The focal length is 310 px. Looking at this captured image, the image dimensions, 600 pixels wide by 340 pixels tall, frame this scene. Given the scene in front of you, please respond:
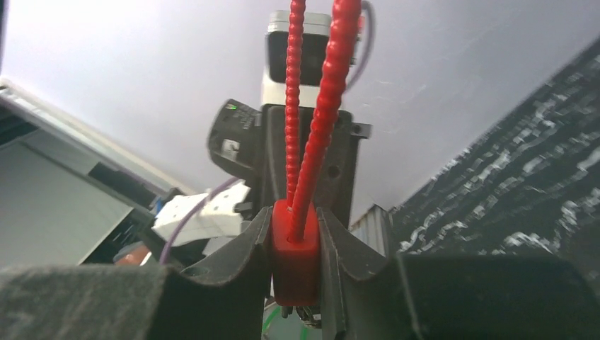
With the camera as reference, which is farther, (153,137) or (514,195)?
(153,137)

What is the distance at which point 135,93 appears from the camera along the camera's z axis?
2.329 ft

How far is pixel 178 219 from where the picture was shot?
0.421 m

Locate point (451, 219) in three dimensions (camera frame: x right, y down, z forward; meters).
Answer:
(0.268, 0.082, 0.542)

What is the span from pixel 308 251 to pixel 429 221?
0.543 metres

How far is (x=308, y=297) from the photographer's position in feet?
0.388

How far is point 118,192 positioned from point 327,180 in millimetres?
860

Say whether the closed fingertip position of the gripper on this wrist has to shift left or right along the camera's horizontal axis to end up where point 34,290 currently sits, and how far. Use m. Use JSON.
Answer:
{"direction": "left", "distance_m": 0.026}

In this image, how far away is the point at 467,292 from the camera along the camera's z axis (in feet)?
0.102

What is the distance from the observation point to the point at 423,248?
22.13 inches

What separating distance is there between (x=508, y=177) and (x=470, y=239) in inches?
4.59

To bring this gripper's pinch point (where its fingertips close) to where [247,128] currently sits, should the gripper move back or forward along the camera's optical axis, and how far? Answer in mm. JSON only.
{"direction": "forward", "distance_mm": 127}

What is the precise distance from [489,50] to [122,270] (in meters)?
0.702

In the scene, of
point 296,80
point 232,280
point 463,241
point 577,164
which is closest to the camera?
point 232,280

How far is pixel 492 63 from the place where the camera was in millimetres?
585

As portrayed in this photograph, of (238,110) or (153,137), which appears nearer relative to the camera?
(238,110)

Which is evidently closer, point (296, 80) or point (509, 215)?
point (296, 80)

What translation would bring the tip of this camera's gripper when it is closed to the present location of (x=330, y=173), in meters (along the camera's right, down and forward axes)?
(0.020, -0.019, 0.039)

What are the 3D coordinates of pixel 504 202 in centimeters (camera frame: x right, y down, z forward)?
(31.2, 4.5, 46.5)

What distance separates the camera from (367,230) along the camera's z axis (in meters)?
0.776

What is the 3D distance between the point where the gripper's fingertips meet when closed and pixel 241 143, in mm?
145

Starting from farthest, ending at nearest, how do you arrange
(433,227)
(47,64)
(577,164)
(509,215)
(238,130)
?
(47,64) > (433,227) > (509,215) > (577,164) > (238,130)

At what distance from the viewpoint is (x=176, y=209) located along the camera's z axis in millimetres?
443

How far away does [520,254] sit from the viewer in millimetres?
398

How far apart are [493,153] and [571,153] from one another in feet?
0.427

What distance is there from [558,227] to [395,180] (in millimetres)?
388

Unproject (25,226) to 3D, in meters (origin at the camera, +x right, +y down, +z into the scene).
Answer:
(-2.123, 0.409, 2.338)
